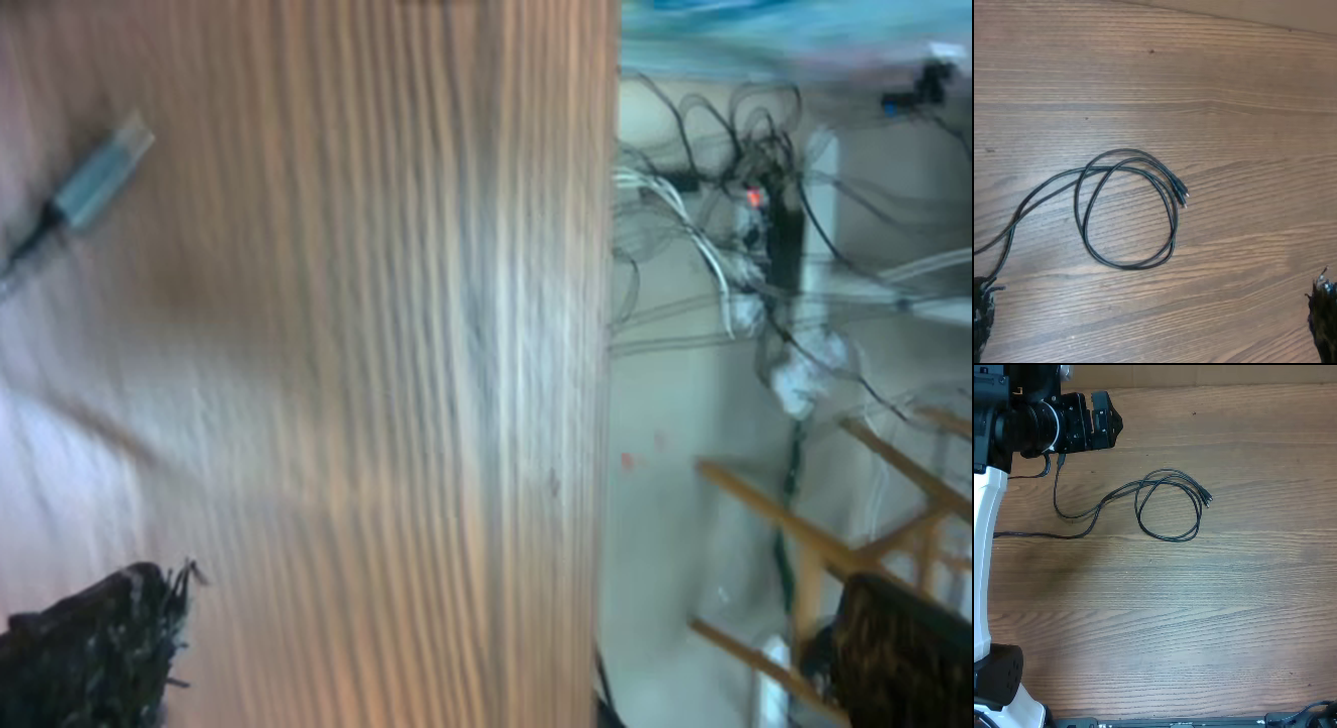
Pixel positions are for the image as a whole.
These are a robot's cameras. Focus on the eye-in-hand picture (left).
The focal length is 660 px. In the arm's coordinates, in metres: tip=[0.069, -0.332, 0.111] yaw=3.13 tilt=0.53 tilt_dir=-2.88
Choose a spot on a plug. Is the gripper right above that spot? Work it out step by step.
Plug: at (101, 170)
Going straight down, the gripper lands at: (322, 377)
Offset right in the picture ≈ -0.048 m
Offset up in the picture ≈ 0.059 m
Picture right, in the arm's axes = (cos(yaw), sin(yaw)) = (cos(3.13), sin(3.13)) = (-1.000, 0.012)
Picture up, in the arm's axes = (-sin(yaw), cos(yaw)) = (-0.012, -1.000)
Move = offset right × picture right + offset up × picture up = -0.048 × (-1.000, 0.012) + 0.059 × (-0.012, -1.000) = (0.047, -0.060) m
New position = tip + move = (0.069, -0.332) + (0.047, -0.060) = (0.116, -0.392) m
Distance to move = √(0.047² + (-0.060)²) = 0.076 m
Lined up (within 0.02 m)? 0.076 ≥ 0.02, so no
